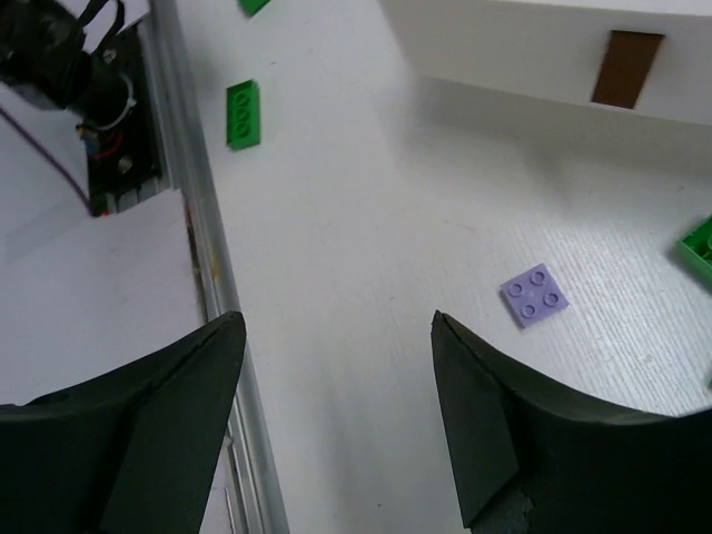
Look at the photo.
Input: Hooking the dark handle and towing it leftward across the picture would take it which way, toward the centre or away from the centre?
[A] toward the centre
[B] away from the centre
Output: [A]
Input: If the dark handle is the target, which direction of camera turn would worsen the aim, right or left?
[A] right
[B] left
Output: [B]
